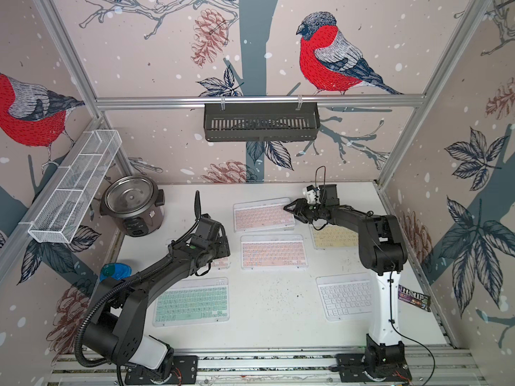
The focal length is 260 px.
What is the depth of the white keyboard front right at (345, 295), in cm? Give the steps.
Edges: (341, 273), (349, 317)
Physical size ≈ 15.1 cm
Size in the image = √((349 - 341)² + (317 - 273)²) = 45 px
Distance = focal length × physical size / size in the image = 260 × 15.1 / 45 = 87.2 cm
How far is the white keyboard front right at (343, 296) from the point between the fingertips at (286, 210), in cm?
38.3
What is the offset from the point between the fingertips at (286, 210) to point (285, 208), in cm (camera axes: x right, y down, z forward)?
-1.0, -0.9, -2.8
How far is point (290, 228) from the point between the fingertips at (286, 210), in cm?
7.7
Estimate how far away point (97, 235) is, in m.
0.993
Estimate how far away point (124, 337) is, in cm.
43.1
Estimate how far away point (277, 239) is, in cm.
102.9
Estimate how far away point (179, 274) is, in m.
0.589
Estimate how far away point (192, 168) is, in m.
1.220
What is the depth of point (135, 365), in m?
0.750
